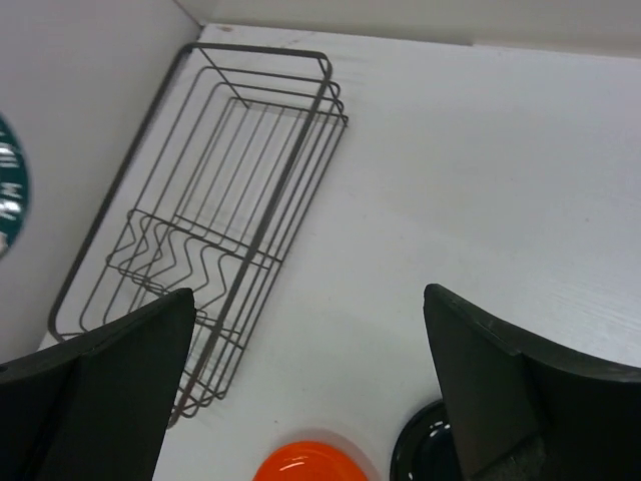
Q: Now determine: point 186,435 or point 230,33, which is farther from the camera?
A: point 230,33
Q: Now determine: point 318,97 or point 33,87, which is farther from the camera?
A: point 33,87
Q: Now determine: point 500,16 or point 64,61, which is farther from the camera?
A: point 64,61
Q: How long would a straight line from point 318,97 to point 531,51 be, in centimeters? No need to be exact.
A: 24 cm
Q: the depth at point 531,51, in centimeters? No need to be exact.
A: 42 cm
